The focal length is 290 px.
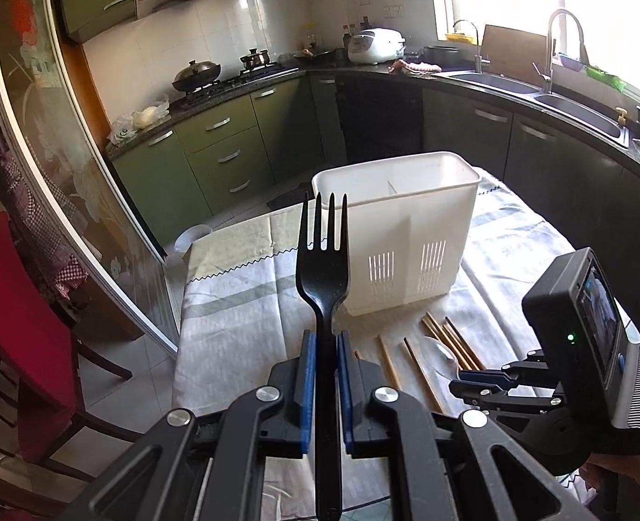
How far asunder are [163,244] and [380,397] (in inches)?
74.85

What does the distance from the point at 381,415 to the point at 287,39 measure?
246.1 centimetres

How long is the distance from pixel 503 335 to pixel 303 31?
2457 millimetres

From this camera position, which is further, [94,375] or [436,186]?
[94,375]

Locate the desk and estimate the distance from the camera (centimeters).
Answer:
[235,309], 36.8 centimeters

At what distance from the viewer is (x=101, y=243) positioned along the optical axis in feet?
2.613

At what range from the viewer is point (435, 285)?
30.5cm

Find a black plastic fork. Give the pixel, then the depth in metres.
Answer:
(323, 263), 0.139 metres

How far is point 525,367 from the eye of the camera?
17.3 cm

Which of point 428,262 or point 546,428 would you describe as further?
point 428,262

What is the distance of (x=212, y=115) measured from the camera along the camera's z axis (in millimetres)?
1378

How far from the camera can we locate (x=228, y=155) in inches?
62.12

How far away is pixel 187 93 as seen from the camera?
147.3 cm

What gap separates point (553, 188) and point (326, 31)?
6.366 ft

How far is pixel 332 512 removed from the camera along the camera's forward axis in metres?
0.065

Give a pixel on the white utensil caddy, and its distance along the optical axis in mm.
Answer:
(401, 235), 242 mm

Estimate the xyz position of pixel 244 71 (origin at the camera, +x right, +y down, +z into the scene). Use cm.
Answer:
(-52.0, -129.7, 159.7)

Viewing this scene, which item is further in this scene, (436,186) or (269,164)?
(269,164)

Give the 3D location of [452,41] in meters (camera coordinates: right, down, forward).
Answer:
(0.723, -1.225, 1.104)

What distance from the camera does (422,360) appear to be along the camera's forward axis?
0.272m
